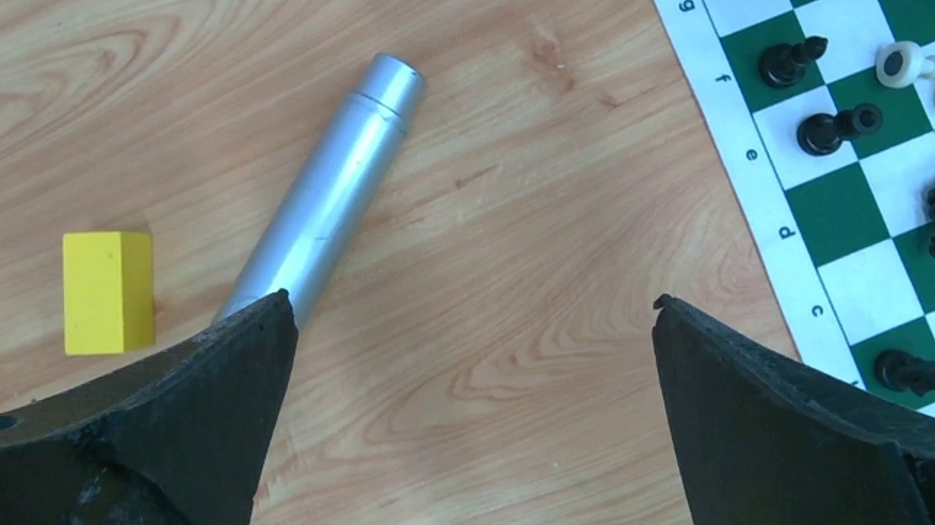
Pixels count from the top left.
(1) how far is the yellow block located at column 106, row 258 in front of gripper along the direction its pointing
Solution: Around 7.2 cm to go.
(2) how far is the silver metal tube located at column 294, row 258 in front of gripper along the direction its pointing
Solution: Around 6.9 cm to go.
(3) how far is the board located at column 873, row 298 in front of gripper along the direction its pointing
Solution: Around 7.2 cm to go.
